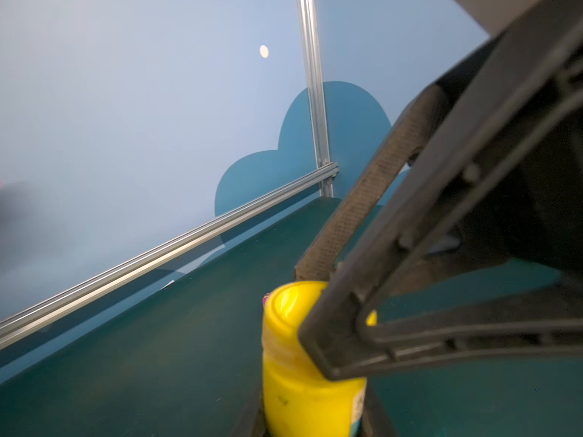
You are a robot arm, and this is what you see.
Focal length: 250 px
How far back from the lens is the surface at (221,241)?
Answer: 0.622 m
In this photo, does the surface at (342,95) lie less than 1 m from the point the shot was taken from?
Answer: yep
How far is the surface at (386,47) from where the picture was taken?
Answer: 0.589 m
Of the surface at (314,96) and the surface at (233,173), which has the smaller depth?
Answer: the surface at (233,173)
